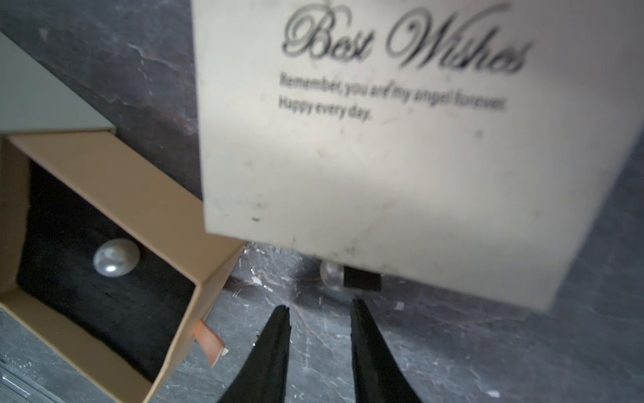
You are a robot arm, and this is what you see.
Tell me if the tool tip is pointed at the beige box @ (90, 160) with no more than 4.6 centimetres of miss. No.
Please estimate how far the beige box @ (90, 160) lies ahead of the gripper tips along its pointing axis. About 1.5 centimetres.
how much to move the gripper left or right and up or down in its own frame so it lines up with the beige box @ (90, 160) Left: 8.2 centimetres and up: 6.2 centimetres.
